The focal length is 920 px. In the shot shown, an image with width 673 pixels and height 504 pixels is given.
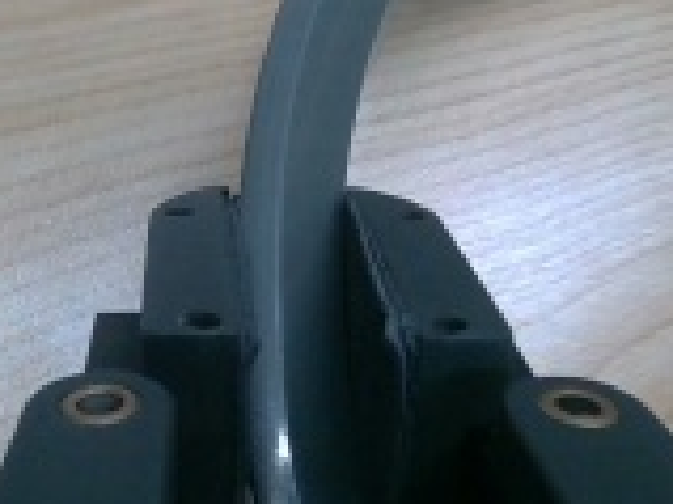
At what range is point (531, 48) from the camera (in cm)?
18.5

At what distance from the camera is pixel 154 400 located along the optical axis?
0.245 feet

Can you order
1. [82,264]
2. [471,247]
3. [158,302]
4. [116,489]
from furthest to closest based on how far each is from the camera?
1. [471,247]
2. [82,264]
3. [158,302]
4. [116,489]

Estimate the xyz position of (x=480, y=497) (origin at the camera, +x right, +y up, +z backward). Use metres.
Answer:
(0.013, -0.022, -0.084)

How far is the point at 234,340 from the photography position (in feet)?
0.265

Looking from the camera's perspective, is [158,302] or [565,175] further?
[565,175]

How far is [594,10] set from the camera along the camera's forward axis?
19.4 cm

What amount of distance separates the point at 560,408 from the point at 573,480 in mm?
11

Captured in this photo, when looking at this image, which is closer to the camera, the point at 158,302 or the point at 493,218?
the point at 158,302

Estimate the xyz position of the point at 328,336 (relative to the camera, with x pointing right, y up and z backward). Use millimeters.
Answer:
(-1, -9, -99)

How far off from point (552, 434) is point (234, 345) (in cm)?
2.7

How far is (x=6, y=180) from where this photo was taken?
14.4 cm

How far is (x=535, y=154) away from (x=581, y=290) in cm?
2.7

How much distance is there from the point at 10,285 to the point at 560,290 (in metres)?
0.093

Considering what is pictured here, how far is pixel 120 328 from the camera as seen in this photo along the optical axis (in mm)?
91

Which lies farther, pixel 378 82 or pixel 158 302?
pixel 378 82

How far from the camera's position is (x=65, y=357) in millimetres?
135

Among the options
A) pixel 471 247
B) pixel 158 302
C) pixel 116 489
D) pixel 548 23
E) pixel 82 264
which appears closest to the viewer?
pixel 116 489

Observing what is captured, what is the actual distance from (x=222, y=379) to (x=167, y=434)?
0.037 feet

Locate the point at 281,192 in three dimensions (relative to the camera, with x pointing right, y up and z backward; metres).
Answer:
(-0.006, 0.006, -0.102)

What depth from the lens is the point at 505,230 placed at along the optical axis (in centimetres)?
16.7

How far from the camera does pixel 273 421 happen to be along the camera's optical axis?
3.59 inches

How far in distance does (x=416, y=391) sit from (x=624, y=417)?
0.055 ft
